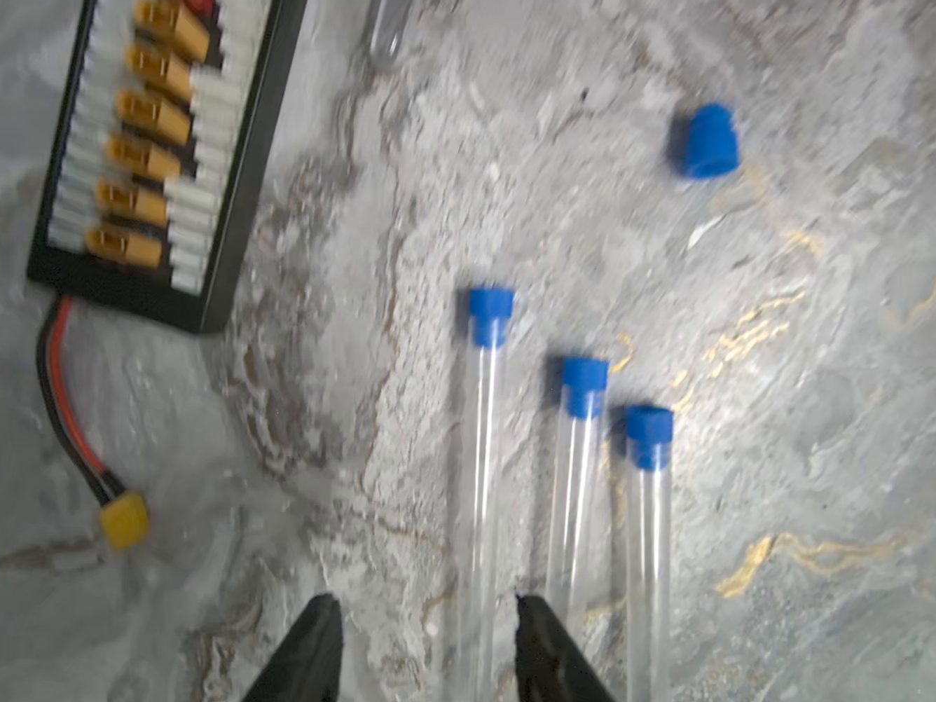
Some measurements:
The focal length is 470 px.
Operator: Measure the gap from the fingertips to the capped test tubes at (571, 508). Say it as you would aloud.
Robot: Ten centimetres
